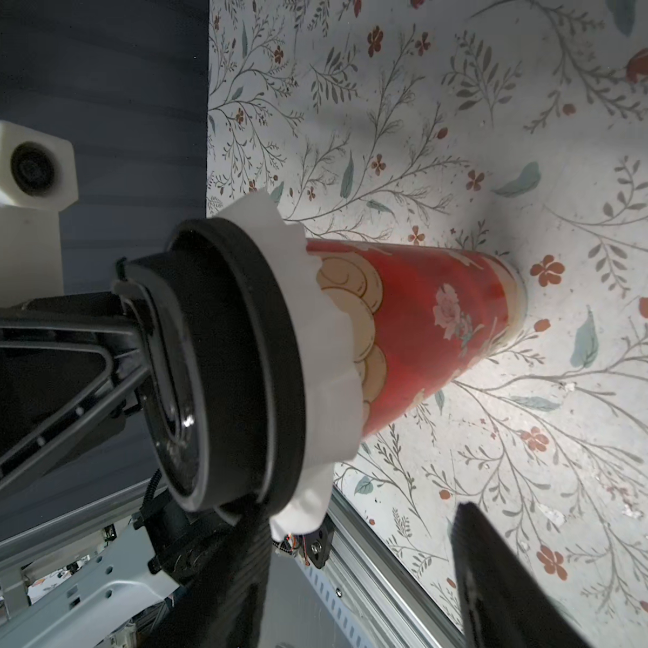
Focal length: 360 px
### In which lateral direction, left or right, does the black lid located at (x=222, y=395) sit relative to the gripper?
left

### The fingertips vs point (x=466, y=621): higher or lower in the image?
higher

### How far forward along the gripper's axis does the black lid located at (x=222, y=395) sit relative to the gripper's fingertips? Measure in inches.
0.3

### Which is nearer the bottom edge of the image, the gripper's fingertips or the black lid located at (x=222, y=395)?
the gripper's fingertips

